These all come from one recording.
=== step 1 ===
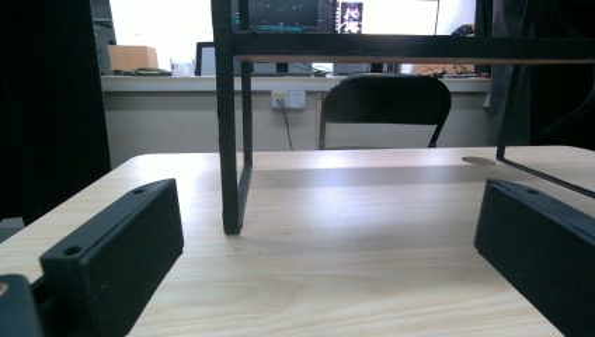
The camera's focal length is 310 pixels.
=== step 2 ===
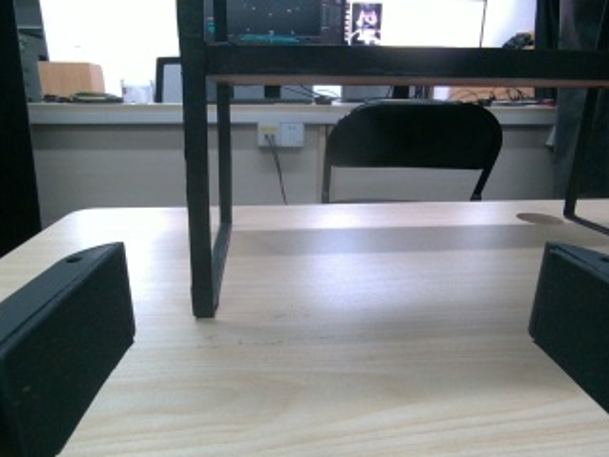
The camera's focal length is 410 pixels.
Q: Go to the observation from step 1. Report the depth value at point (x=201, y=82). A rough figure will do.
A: 56 inches
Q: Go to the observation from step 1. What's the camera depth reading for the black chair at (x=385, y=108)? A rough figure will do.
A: 40 inches
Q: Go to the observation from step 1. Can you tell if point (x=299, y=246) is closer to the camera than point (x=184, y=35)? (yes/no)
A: yes
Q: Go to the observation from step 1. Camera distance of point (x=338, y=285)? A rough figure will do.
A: 7 inches
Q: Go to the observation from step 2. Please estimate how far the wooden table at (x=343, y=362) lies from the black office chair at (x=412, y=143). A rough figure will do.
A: 35 inches
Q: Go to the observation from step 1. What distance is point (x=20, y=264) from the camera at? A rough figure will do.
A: 8 inches
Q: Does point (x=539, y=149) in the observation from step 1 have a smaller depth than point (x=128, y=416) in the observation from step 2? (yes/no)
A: no
